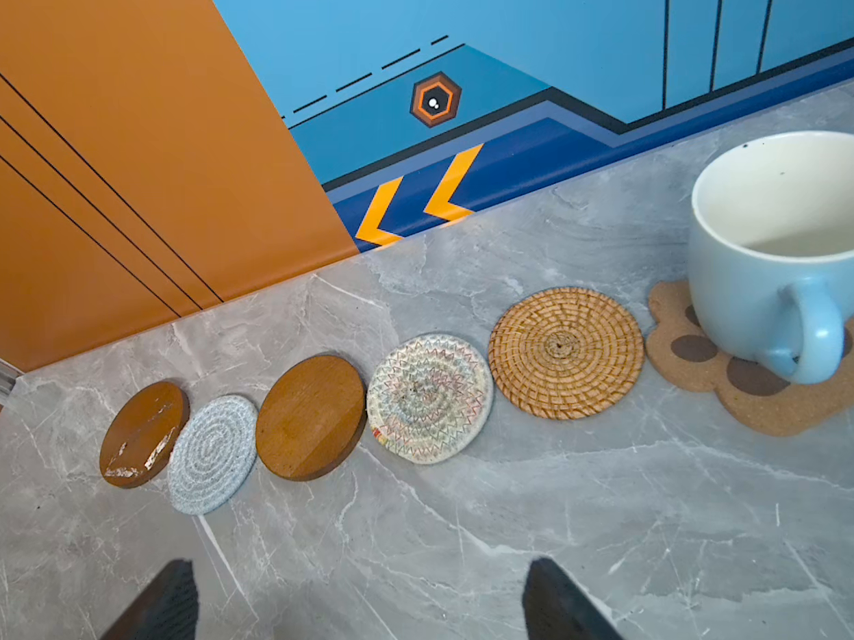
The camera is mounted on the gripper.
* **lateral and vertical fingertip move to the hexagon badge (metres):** right: 0.067 / up: 0.064
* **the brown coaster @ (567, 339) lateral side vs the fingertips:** right
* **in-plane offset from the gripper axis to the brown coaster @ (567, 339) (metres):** right: 0.155 / down: 0.081
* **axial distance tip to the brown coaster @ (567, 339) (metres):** 0.240
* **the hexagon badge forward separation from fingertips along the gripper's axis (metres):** 0.394
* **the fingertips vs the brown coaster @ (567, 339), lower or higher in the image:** lower
